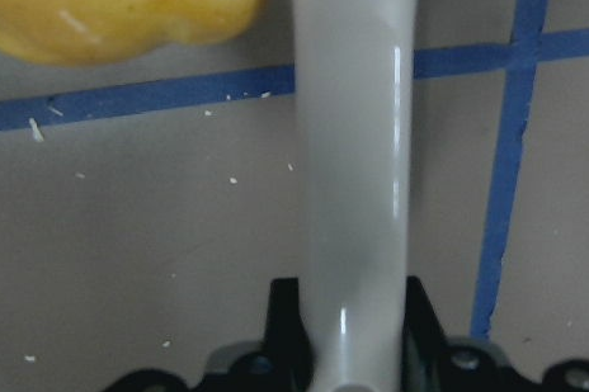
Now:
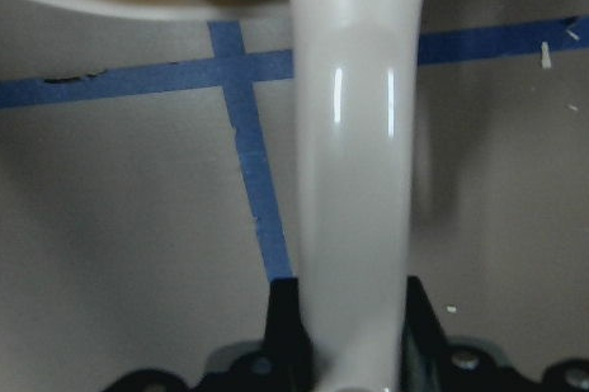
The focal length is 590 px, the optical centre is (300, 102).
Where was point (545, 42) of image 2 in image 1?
[33, 117]
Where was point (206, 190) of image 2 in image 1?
out of view
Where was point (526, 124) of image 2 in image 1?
[42, 191]
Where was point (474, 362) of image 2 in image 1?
on the gripper
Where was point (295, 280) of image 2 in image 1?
on the gripper
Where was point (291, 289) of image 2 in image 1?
on the gripper
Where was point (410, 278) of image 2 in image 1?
on the gripper
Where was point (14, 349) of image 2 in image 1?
out of view
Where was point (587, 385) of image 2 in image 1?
on the gripper
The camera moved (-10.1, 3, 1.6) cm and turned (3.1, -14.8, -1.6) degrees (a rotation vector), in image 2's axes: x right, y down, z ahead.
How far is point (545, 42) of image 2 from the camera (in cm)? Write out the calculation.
Same point in image 1: (33, 117)
Lens distortion: small
Corrected for the turn = (33, 117) rotated by (-3.1, 14.8, 1.6) degrees = (200, 142)
Disparity in x = 200 − 545 = -345 px
Pixels from centre = 200 − 300 = -100 px
Depth = (focal length × move right − pixels from centre × move ahead) / disparity = (590 × (-10.1) − (-100) × 1.6) / (-345) = (-5959 − (-160)) / (-345) = -5799 / (-345) = 16.8 cm
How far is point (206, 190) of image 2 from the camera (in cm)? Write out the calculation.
Same point in image 1: out of view, so can't triangulate
Estimated depth ≈ 20.4 cm
